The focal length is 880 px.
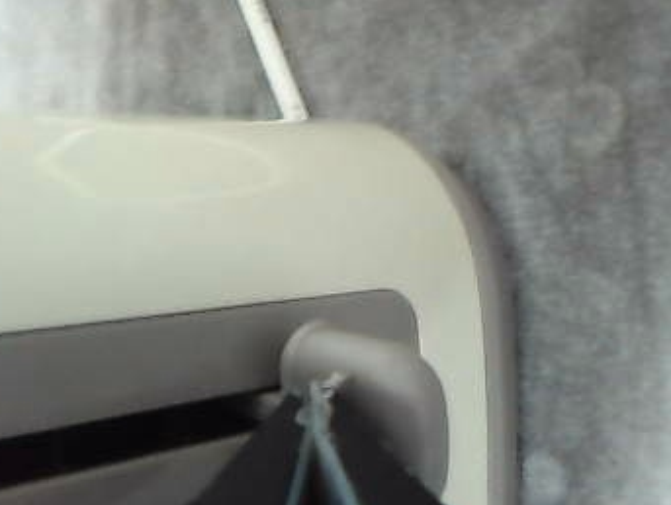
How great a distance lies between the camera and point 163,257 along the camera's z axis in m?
0.140

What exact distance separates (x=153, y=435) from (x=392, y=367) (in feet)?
0.133

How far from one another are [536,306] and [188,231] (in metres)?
0.091

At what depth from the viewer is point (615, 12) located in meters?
0.180

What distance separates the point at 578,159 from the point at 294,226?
68mm

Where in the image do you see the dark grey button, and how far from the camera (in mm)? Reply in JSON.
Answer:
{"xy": [345, 355], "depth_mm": 149}

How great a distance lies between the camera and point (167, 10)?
1.052ft

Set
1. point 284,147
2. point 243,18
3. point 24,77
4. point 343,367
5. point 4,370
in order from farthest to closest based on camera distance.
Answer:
point 24,77 > point 243,18 > point 284,147 > point 343,367 > point 4,370

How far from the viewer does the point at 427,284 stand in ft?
0.566

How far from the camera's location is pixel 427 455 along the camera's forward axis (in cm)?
15.2

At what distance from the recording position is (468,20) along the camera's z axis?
0.687 ft

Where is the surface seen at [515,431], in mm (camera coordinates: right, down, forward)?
(40, 40, 197)

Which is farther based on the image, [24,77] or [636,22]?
[24,77]

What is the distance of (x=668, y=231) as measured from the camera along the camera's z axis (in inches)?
6.88

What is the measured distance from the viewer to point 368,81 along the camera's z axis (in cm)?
23.9

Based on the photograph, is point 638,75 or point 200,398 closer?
point 200,398

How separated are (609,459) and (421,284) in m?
0.059

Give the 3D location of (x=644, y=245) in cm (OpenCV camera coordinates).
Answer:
(6.2, -0.1, 17.9)
